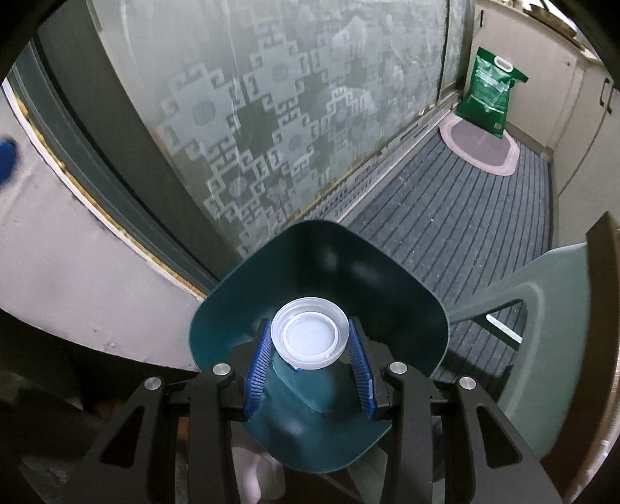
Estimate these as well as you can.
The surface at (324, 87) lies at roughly 28.9 cm from the camera.
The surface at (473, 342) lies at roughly 42.7 cm from the camera.
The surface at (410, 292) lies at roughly 24.5 cm from the camera.
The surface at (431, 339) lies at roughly 22.4 cm from the camera.
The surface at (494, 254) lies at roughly 51.5 cm from the camera.
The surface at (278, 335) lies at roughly 11.9 cm from the camera.
